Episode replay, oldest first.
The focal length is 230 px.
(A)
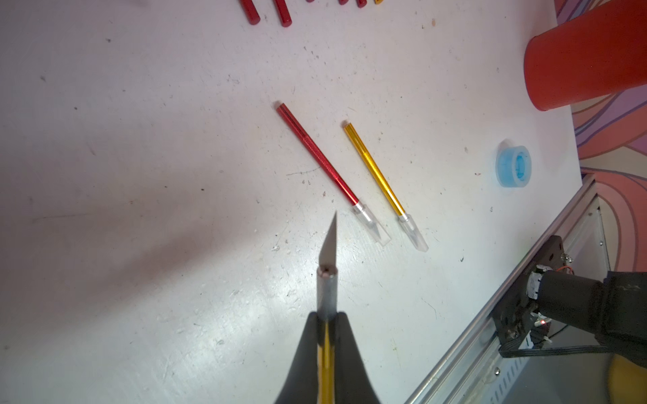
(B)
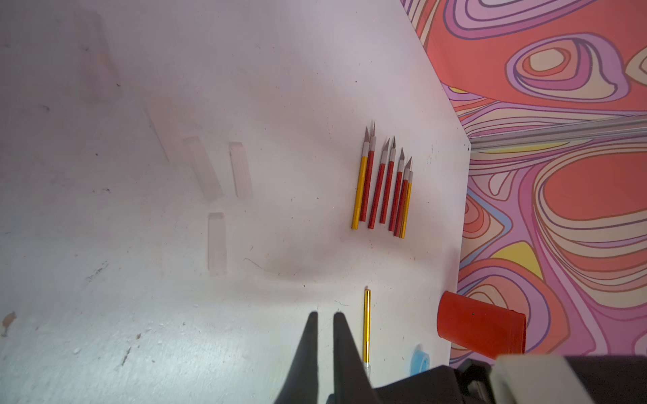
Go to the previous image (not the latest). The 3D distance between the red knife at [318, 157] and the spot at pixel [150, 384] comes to one hundred seventy-three millimetres.
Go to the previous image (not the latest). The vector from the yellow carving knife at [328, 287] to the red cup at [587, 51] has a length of four hundred eighteen millimetres.
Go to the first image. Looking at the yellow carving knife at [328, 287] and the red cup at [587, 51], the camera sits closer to the yellow carving knife.
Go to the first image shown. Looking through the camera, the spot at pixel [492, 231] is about two hundred ninety-two millimetres away.
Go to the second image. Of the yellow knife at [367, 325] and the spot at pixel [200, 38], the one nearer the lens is the spot at pixel [200, 38].
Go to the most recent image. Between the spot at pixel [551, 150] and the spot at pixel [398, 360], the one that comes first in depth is the spot at pixel [398, 360].
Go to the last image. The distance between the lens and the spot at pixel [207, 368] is one hundred seventy-five millimetres.
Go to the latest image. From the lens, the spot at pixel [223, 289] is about one hundred eighty-three millimetres away.
